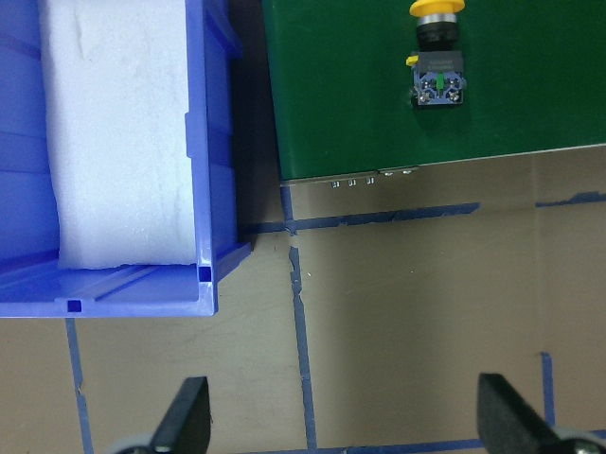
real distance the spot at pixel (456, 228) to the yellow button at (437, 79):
15.4 cm
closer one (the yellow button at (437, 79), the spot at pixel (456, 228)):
the yellow button at (437, 79)
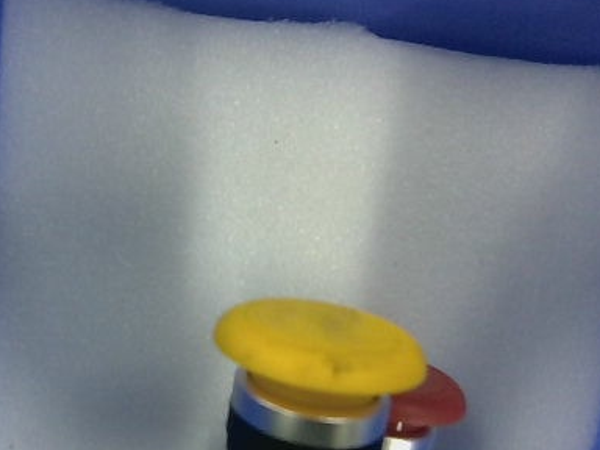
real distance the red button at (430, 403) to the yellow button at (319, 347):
4.7 cm
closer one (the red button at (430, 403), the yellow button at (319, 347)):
the yellow button
